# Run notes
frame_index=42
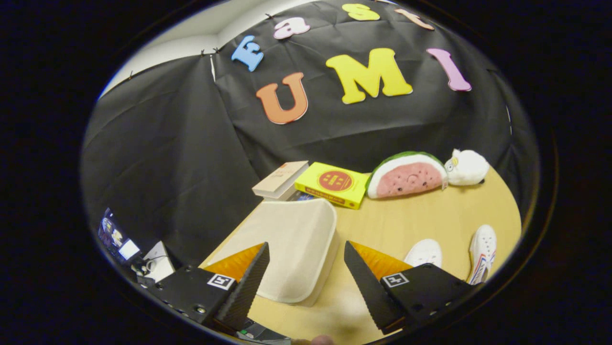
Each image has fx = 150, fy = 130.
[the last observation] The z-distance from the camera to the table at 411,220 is 349 millimetres.
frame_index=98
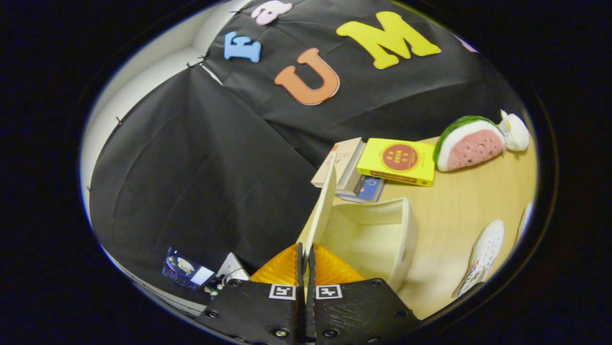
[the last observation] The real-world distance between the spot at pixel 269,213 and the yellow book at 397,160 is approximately 793 millimetres.
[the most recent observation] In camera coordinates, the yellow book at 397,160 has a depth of 457 millimetres.
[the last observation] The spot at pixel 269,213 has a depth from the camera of 925 millimetres.
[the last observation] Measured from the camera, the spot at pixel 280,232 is 950 millimetres away.
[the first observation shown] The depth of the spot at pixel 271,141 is 920 millimetres.
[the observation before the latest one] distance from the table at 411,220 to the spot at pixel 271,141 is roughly 870 millimetres
